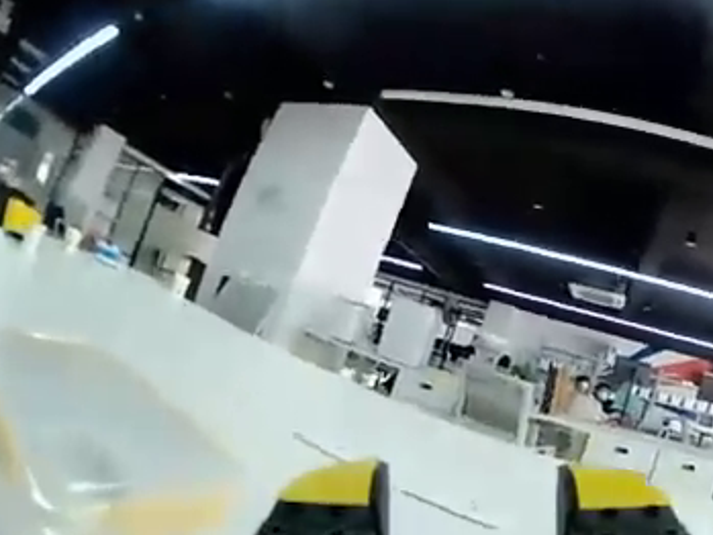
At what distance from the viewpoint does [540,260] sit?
4442 mm

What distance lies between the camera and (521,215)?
4.148 m

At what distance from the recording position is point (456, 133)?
3438mm

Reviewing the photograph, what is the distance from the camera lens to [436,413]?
231.8cm

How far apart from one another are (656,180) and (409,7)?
7.352ft

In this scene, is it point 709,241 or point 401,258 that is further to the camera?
point 401,258

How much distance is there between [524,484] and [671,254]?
12.946ft

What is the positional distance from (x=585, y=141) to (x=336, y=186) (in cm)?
191.7

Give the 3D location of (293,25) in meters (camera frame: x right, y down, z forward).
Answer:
(-0.612, -1.880, 3.017)

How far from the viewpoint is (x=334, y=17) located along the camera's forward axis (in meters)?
2.777

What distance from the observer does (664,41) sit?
1689 mm

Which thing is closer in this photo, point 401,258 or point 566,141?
point 566,141

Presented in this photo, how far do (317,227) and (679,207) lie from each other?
115.10 inches

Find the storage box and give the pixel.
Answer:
(72, 448)

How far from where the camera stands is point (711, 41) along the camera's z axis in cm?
147.7

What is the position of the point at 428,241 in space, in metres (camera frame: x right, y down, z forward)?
(0.830, -0.298, 4.968)

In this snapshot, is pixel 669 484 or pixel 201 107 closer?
pixel 669 484

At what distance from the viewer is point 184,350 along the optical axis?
0.827 meters
